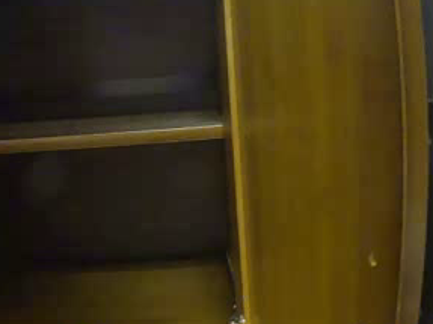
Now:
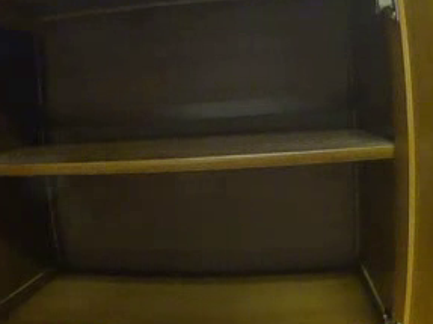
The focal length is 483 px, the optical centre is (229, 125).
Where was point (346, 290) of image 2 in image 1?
[208, 278]
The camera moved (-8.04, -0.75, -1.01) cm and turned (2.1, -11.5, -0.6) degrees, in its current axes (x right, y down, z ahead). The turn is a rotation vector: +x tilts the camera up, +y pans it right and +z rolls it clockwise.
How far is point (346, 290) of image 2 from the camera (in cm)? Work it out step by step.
In image 1: (208, 278)
Lens distortion: too large to triangulate
Depth ≈ 70.3 cm
